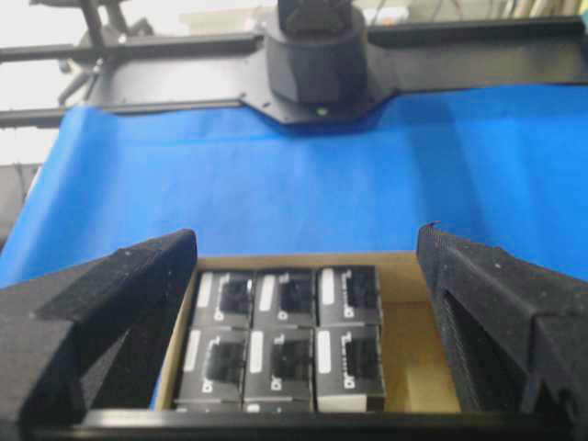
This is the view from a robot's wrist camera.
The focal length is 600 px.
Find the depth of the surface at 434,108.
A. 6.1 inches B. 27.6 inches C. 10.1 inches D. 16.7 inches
B. 27.6 inches
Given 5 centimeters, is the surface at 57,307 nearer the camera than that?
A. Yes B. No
B. No
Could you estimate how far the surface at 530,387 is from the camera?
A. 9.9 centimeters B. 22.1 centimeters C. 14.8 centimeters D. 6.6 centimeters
A. 9.9 centimeters
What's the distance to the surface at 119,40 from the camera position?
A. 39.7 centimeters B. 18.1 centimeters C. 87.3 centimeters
C. 87.3 centimeters
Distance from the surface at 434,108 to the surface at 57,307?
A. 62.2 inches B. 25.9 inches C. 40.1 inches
B. 25.9 inches
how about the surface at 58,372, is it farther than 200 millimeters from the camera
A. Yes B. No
B. No
